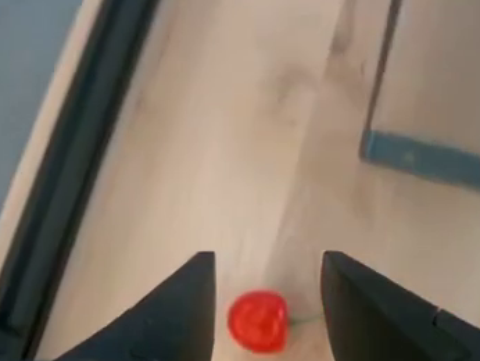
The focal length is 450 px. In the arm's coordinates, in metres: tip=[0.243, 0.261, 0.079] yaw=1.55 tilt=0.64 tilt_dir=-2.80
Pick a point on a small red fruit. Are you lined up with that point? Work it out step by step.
Small red fruit: pixel (260, 321)
Going straight down, the gripper lands at: (310, 286)
Gap right in the image ≈ -0.019 m
Gap up in the image ≈ -0.014 m
Image right, in the arm's axes = (cos(yaw), sin(yaw)) = (cos(1.55), sin(1.55)) = (0.021, 1.000)
Image up, in the arm's axes = (-sin(yaw), cos(yaw)) = (-1.000, 0.021)
Move = gap right × image right + gap up × image up = -0.019 × (0.021, 1.000) + (-0.014) × (-1.000, 0.021) = (0.014, -0.019) m
Goal = tip + move = (0.243, 0.261) + (0.014, -0.019) = (0.257, 0.242) m
Length of the move = √(0.014² + (-0.019)²) = 0.024 m
Lined up (within 0.02 m)? 0.024 ≥ 0.02, so no
